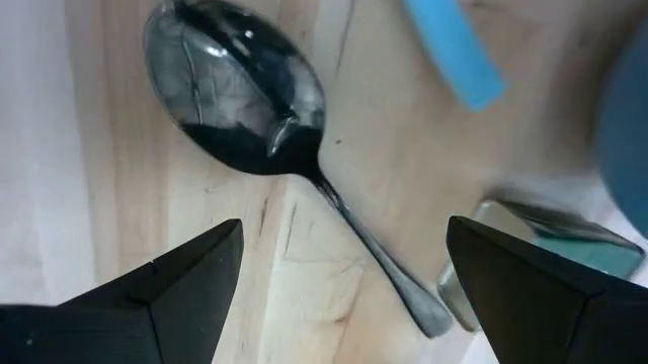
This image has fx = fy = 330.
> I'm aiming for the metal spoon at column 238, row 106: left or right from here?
Hmm, left.
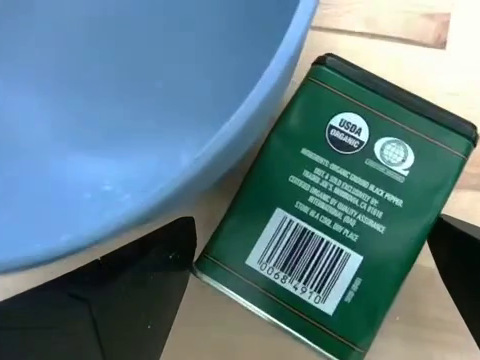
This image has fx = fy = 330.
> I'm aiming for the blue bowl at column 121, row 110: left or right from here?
Hmm, left.
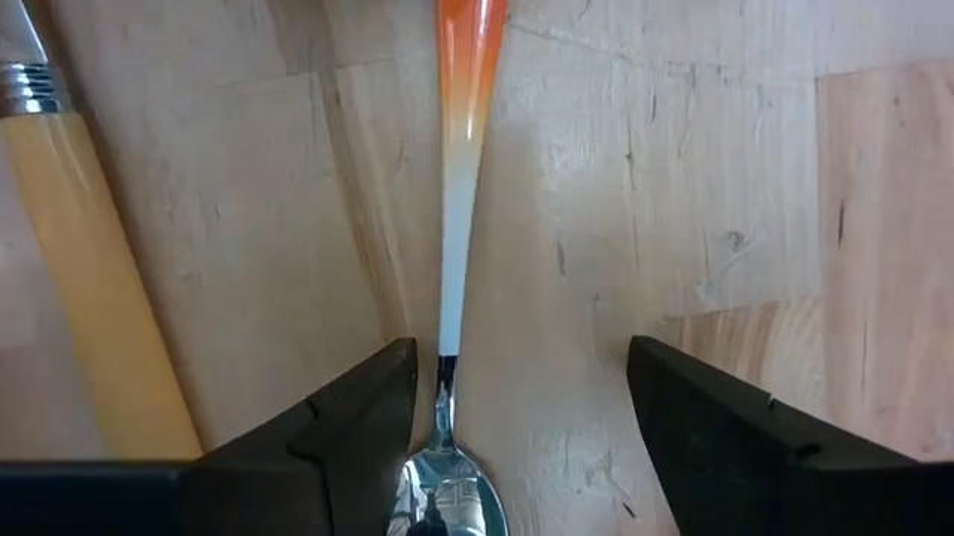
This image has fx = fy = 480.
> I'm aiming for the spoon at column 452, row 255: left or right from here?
Hmm, left.
